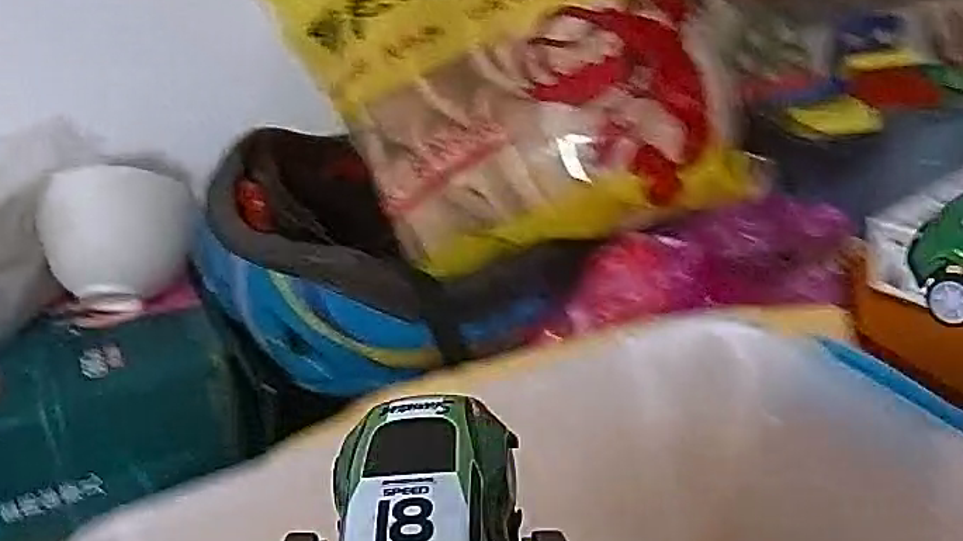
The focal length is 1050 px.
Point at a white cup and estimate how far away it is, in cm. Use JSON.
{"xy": [114, 232], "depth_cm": 57.9}
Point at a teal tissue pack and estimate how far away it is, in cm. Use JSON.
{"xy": [3, 446], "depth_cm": 51.5}
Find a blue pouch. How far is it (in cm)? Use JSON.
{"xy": [311, 280], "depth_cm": 54.7}
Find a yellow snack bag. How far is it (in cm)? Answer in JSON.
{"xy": [522, 56], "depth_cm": 57.2}
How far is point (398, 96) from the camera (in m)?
0.609
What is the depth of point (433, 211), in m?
0.600
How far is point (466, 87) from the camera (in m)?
0.589
